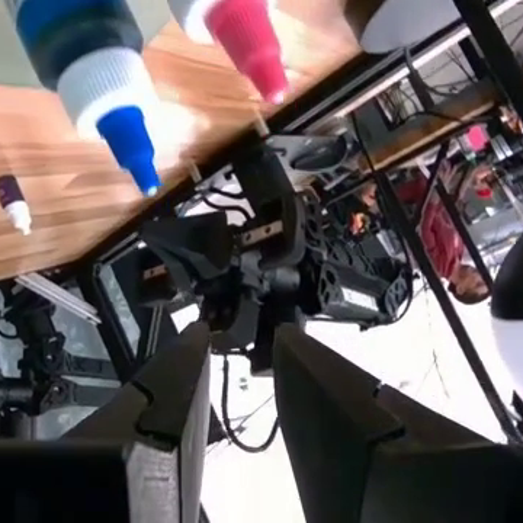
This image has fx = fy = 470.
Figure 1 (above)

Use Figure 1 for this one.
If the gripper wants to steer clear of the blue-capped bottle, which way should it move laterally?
right
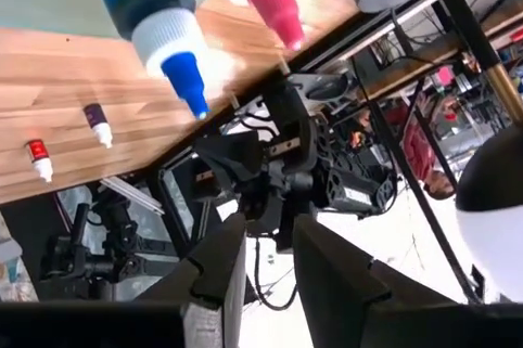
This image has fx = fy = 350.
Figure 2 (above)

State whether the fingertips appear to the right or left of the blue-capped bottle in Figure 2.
right
